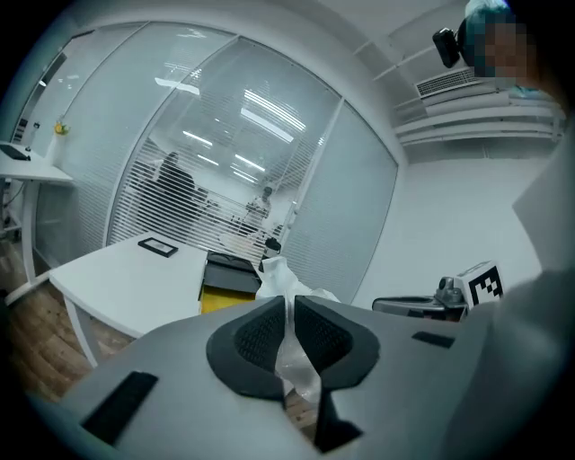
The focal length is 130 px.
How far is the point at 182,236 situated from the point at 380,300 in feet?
2.823

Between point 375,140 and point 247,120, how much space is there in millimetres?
1286

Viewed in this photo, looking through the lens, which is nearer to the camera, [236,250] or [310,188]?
[236,250]

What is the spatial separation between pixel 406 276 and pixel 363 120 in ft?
5.162

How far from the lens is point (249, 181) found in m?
0.746

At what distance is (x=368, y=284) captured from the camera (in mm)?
1258

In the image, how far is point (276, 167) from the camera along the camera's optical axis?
0.797 metres

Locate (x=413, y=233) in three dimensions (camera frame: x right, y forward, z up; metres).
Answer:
(1.264, 1.077, -0.037)

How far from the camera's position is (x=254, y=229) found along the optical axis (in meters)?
0.804

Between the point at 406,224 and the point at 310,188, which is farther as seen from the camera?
the point at 406,224

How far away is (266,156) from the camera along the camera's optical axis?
0.760 meters

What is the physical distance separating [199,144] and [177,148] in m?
0.129

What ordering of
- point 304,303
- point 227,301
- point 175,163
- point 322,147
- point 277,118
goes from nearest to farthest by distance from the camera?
point 304,303, point 227,301, point 175,163, point 277,118, point 322,147

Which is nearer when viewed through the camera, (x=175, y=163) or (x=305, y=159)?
(x=175, y=163)

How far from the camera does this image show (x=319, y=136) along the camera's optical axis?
2.868 feet

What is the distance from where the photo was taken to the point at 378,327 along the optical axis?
0.161 feet

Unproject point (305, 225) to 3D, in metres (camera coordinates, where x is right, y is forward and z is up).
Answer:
(0.123, 0.932, 0.031)

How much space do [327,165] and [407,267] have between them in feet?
3.943

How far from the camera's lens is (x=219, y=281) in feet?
1.201

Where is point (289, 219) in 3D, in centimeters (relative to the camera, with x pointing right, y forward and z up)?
(1.0, 86.8, 6.4)

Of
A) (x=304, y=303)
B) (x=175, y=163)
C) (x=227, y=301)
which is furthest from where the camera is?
(x=175, y=163)

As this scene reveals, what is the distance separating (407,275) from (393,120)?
1.909m

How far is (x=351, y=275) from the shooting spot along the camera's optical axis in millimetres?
1226
